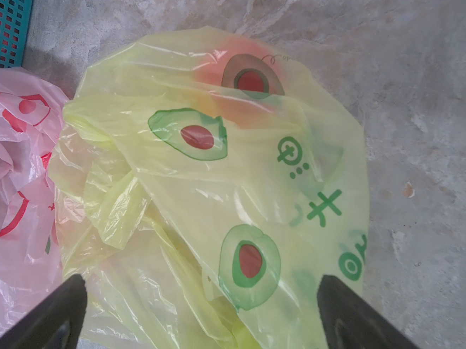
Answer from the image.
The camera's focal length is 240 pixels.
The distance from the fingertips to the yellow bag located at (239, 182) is 2 in.
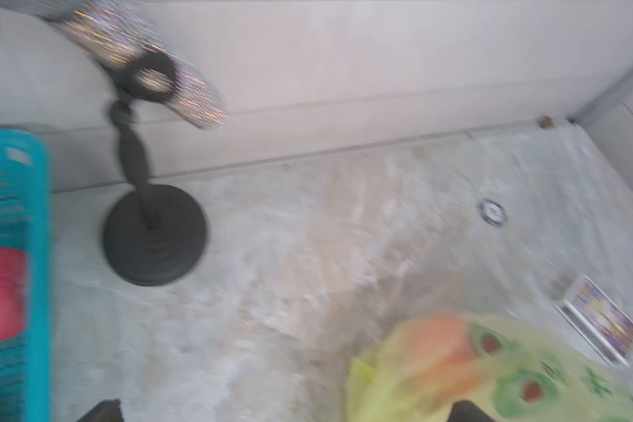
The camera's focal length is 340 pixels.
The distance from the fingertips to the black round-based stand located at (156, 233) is 12 in.
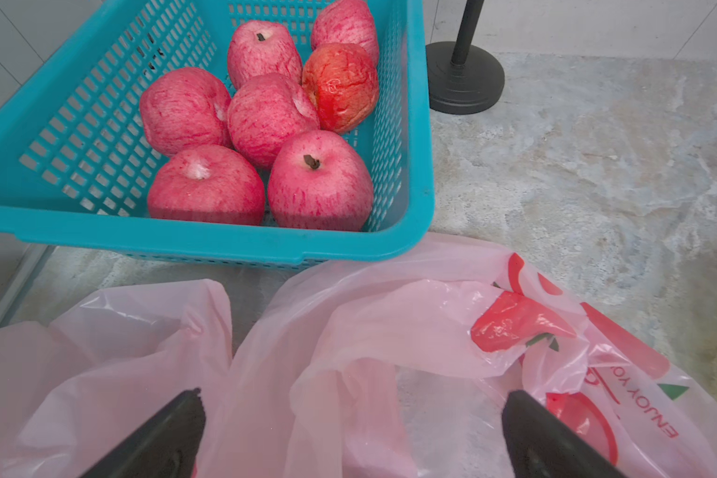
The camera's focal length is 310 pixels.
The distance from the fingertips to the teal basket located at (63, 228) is 6 in.
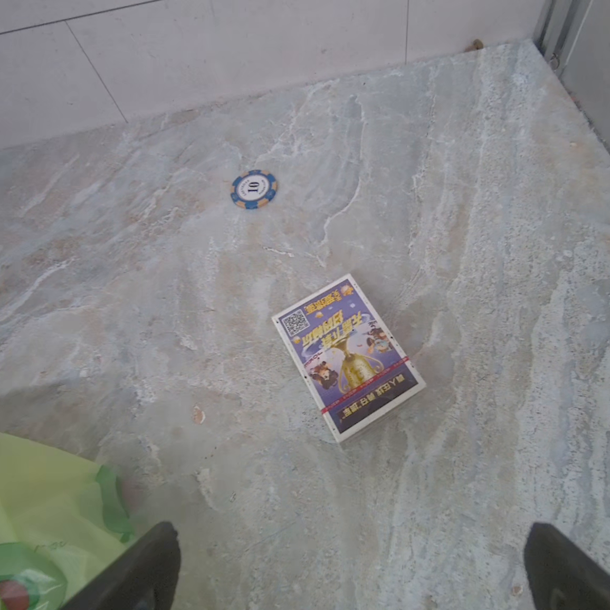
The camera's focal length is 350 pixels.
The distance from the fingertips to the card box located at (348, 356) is 5 in.
